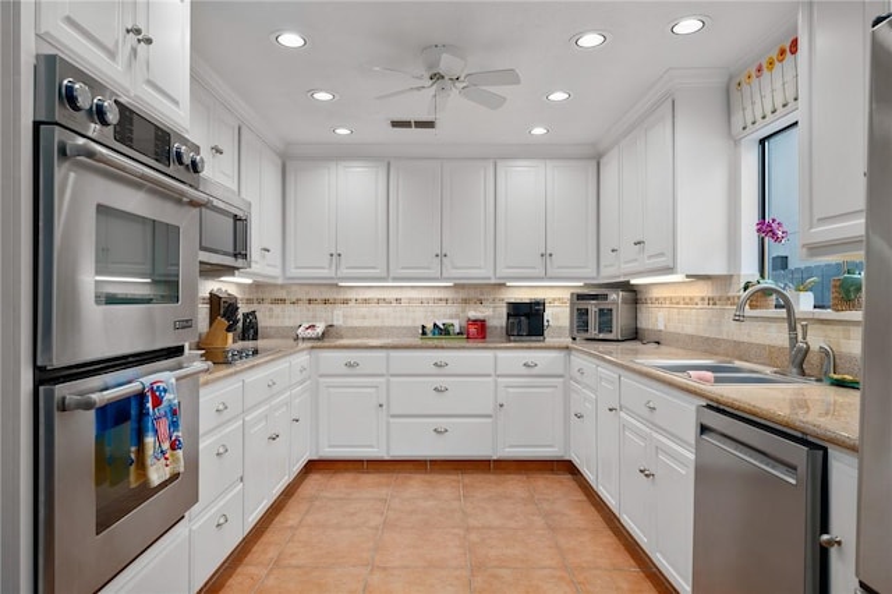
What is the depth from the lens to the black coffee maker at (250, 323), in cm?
410.5
